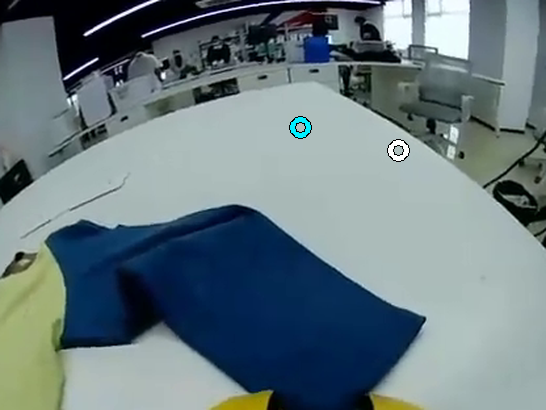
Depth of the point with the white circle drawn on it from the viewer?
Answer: 337 mm
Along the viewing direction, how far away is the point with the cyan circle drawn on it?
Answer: 462 mm
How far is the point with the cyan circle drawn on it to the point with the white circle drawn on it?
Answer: 180 mm
